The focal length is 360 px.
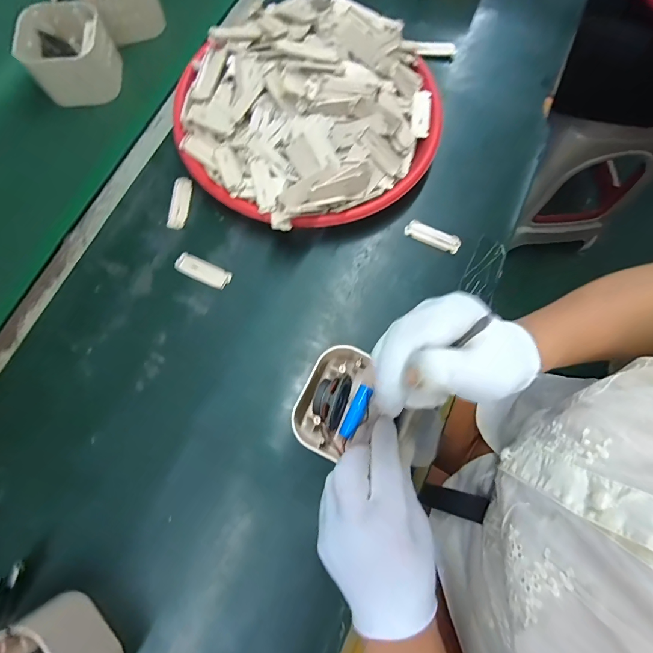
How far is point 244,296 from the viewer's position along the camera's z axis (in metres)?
0.372

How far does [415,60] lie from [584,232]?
904 millimetres

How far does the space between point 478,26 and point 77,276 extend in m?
0.586

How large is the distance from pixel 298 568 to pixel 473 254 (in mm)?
352

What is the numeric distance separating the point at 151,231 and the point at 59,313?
12.2 centimetres

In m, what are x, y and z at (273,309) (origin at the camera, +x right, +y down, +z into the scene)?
(-0.055, -0.018, 0.371)

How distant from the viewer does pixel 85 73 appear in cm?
40.6

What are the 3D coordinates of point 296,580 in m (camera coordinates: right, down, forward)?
(-0.026, 0.217, 0.306)

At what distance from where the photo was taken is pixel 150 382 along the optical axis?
347 mm

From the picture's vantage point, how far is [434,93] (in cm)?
40.8

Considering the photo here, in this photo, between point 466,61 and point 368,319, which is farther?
point 466,61

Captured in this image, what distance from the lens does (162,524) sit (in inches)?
12.36

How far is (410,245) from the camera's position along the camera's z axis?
0.391 m

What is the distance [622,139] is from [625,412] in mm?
821

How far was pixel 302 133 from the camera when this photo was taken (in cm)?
33.5

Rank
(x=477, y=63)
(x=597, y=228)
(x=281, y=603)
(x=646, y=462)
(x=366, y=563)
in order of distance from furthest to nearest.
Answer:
1. (x=597, y=228)
2. (x=477, y=63)
3. (x=281, y=603)
4. (x=366, y=563)
5. (x=646, y=462)

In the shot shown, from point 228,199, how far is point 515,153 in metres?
0.338

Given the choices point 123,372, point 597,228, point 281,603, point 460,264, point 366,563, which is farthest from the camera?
point 597,228

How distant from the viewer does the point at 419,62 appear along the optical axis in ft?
1.344

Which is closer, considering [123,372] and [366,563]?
[366,563]

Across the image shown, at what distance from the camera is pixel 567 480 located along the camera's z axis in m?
0.225

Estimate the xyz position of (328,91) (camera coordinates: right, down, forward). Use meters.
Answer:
(0.001, -0.221, 0.336)

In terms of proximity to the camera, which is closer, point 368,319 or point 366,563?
point 366,563
